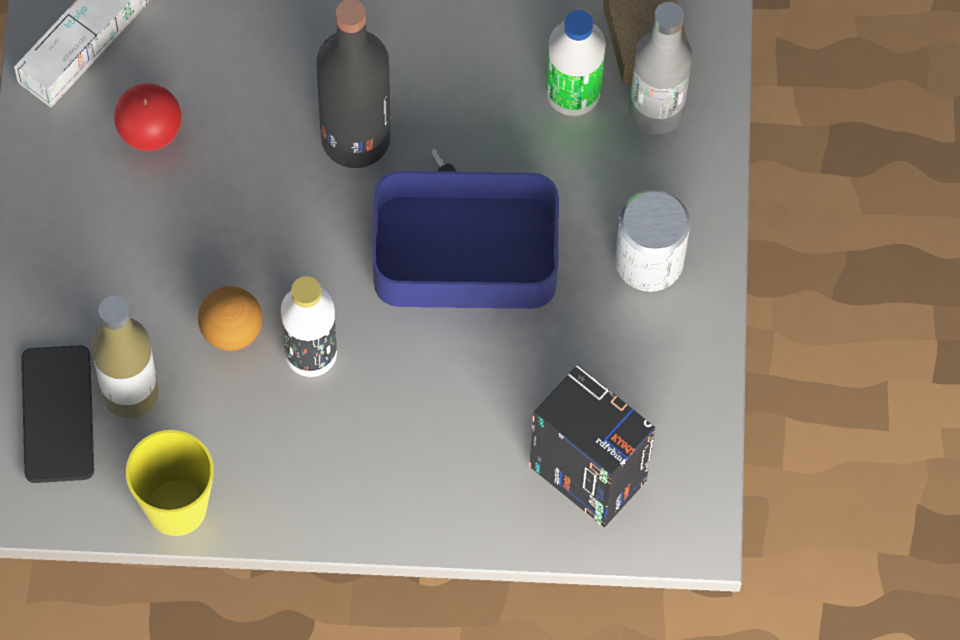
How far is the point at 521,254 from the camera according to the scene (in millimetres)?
4090

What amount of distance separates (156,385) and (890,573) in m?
1.084

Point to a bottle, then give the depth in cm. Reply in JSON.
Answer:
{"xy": [353, 91], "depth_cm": 395.3}

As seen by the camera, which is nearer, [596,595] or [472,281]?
[472,281]

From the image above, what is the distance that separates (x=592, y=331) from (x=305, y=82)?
0.426 m

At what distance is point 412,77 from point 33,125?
41.6cm

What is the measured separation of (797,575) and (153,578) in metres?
0.783

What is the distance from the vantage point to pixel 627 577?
3960 mm

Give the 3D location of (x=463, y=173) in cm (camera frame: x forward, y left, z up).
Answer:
(405.7, 1.8, 15.6)

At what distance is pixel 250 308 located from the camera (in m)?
4.002

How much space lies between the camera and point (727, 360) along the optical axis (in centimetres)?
405.1

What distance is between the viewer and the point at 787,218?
15.811ft

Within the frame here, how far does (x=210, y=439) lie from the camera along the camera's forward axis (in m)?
4.010

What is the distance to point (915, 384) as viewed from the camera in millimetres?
4738

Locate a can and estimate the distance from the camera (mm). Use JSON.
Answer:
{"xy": [652, 240], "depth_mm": 3982}

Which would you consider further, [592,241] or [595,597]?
[595,597]

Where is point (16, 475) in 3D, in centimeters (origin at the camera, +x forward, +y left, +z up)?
(399.2, 48.5, -16.3)

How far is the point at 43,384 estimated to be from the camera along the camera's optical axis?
4022 mm
